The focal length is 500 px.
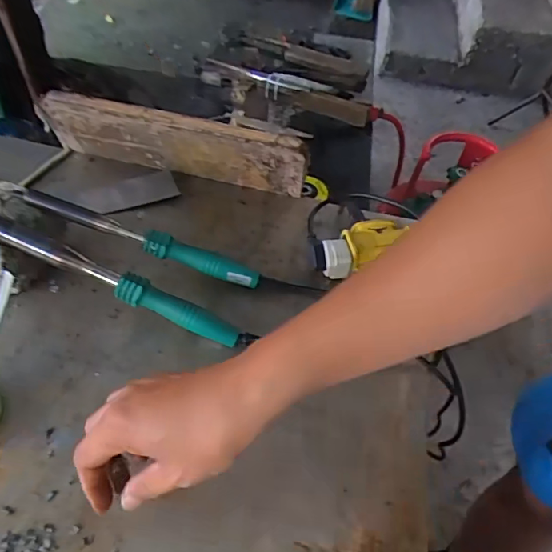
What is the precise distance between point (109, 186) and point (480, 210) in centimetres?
49.8

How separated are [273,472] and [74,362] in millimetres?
216

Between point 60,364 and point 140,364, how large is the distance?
0.077 metres

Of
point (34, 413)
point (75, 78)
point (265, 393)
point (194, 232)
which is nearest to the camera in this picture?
point (265, 393)

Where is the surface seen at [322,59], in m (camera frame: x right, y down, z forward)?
(0.113, -0.531, 1.216)

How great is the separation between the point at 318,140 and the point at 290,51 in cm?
28.4

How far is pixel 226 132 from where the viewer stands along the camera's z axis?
568 mm

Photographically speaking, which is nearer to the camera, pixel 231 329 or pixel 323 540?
pixel 323 540

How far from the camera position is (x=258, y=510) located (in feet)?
1.333

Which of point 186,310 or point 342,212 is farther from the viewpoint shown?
point 342,212

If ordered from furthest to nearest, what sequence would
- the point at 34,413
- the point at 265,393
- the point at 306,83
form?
the point at 306,83 > the point at 34,413 > the point at 265,393

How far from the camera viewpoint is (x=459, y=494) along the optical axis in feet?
3.911

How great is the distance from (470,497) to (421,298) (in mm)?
1079

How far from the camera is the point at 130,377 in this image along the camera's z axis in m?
0.471

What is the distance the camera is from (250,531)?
397mm

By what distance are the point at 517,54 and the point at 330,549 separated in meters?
2.615

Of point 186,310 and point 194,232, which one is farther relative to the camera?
point 194,232

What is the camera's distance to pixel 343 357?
30.8 centimetres

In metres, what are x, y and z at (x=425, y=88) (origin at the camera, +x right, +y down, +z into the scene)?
(0.746, -0.938, 2.480)

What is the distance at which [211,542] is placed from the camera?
38.9 centimetres

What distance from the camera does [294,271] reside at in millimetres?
569

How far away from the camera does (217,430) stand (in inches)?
11.82

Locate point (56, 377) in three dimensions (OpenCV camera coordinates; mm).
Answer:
(-208, 96, 470)
